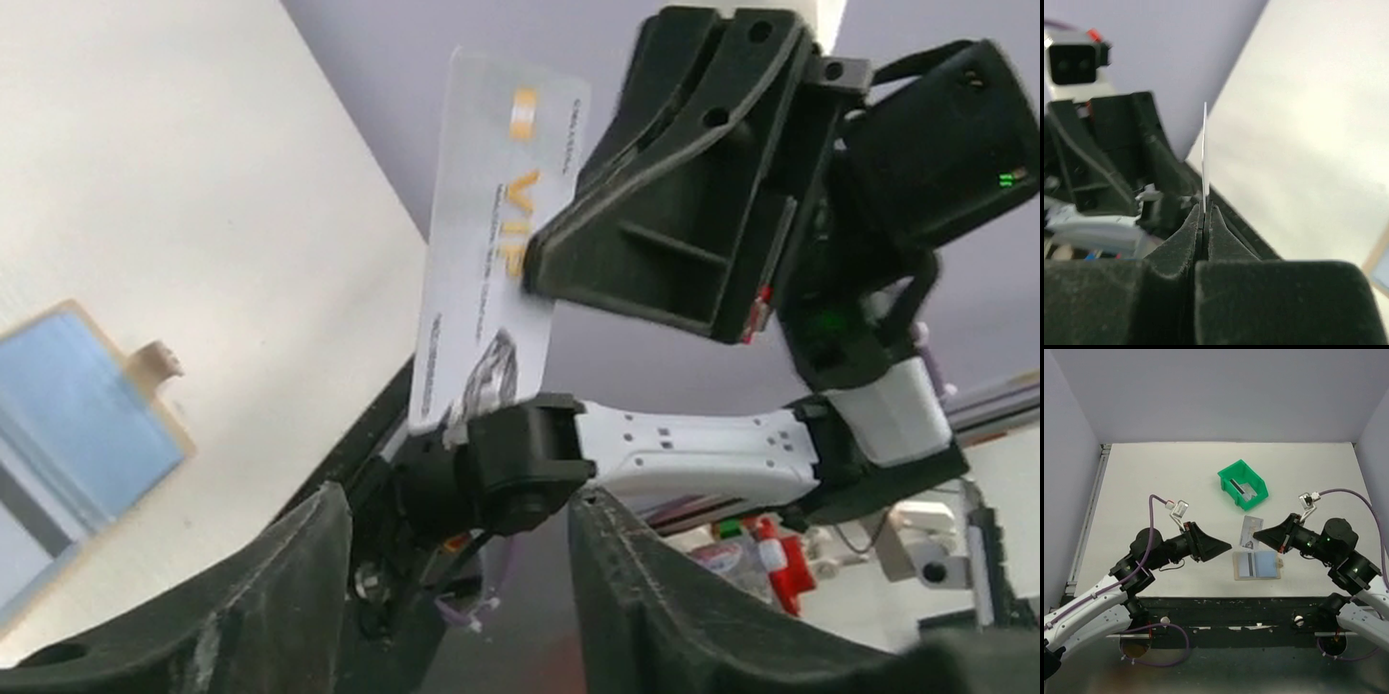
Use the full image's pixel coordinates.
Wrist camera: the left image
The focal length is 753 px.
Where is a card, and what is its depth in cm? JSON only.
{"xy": [491, 244], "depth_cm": 18.3}
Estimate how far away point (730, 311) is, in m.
0.243
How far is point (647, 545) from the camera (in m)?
0.107
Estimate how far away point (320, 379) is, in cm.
54.2
